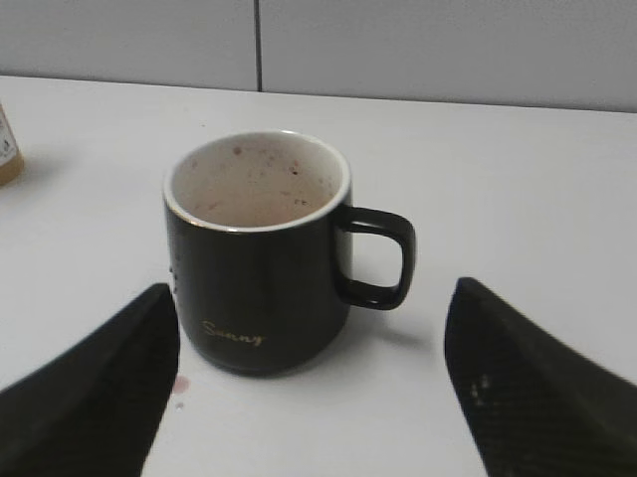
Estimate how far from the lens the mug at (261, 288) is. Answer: Around 19.6 cm.
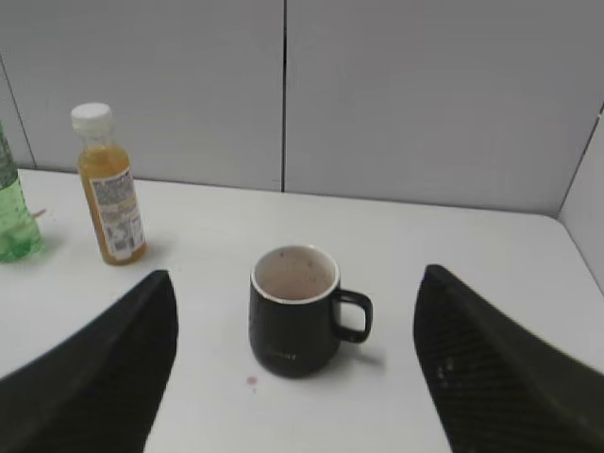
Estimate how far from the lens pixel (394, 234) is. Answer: Around 60.4 cm.
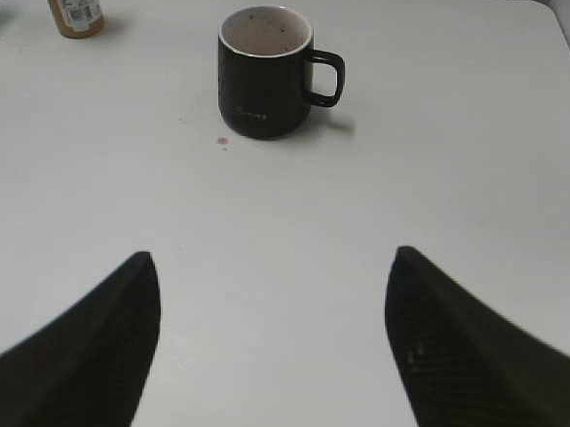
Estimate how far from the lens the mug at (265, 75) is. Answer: Around 38.3 cm.
